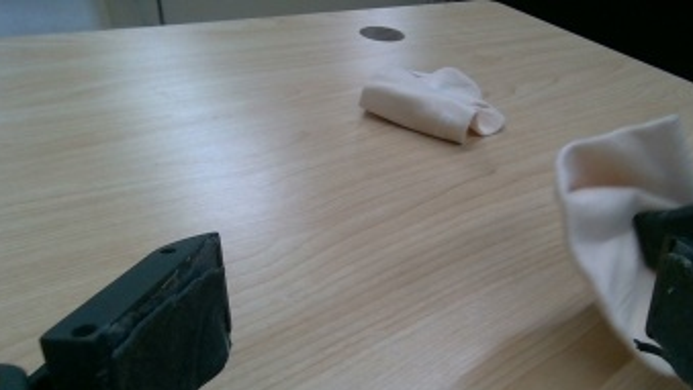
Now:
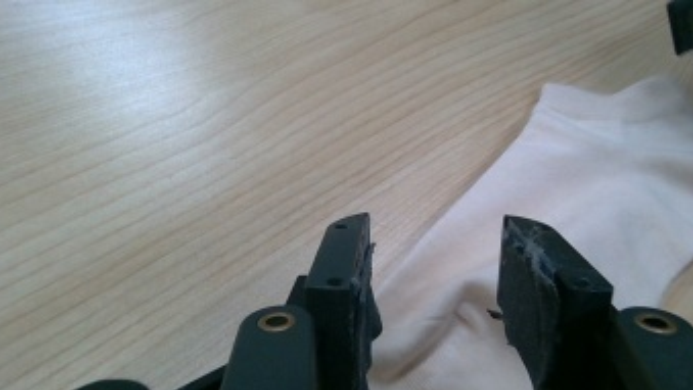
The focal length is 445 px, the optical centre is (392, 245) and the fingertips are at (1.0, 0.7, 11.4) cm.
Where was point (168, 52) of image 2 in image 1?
[255, 205]
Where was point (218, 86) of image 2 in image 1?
[286, 236]
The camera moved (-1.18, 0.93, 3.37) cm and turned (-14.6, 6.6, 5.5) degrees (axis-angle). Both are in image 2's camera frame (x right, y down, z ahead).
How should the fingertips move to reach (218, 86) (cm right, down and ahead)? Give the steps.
Same point in image 1: (286, 236)
Lens distortion: small
Without the rotation = (286, 236) rotated by (14.6, -6.6, -5.5) degrees = (219, 131)
Parallax in y = 131 - 86 = 45 px
Pixels from centre = 131 - 245 = -114 px
Depth = (focal length × move down - pixels from centre × move ahead) / parallax = (445 × 0.93 - (-114) × 3.37) / 45 = (413.85 - (-384.18)) / 45 = 798.03 / 45 = 17.7 cm
Right of the camera = (x - centre x) × depth / focal length = (218 - 392) × 17.7 / 445 = -6.9 cm
Down from the camera = (y - centre y) × depth / focal length = (86 - 245) × 17.7 / 445 = -6.3 cm
From the fingertips = (right, down, depth) - fingertips = (-6.9, -6.3, 17.7) - (1.0, 0.7, 11.4) = (-7.9, -7.0, 6.3) cm
Between the fingers? no
